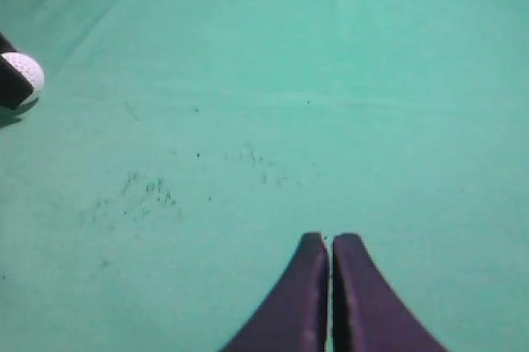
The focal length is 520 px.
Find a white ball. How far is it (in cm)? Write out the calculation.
Pixel: (25, 64)
Endpoints: (18, 52), (36, 97)
Size in the image = √((36 − 18)² + (97 − 52)²) = 48 px
Real size ≈ 3.5 cm
Depth = focal length × real size ÷ size in the image = 520 × 3.5 ÷ 48 = 37.9 cm
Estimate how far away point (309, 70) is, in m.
0.43
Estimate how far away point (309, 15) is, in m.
0.51
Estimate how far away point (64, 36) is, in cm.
49.2
